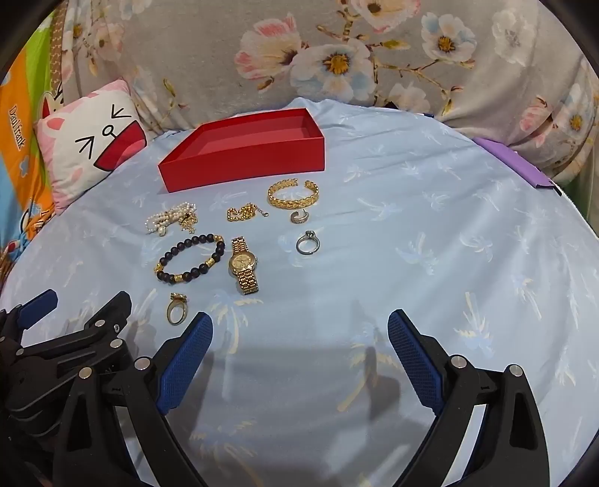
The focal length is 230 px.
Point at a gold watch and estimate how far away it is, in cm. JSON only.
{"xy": [244, 266], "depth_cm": 18.0}
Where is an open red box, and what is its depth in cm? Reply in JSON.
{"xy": [243, 163], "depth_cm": 28.9}
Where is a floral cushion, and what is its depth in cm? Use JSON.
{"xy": [337, 56], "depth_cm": 42.2}
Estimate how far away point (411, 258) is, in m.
0.182
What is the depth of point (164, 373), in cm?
6.3
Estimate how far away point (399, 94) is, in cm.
48.8
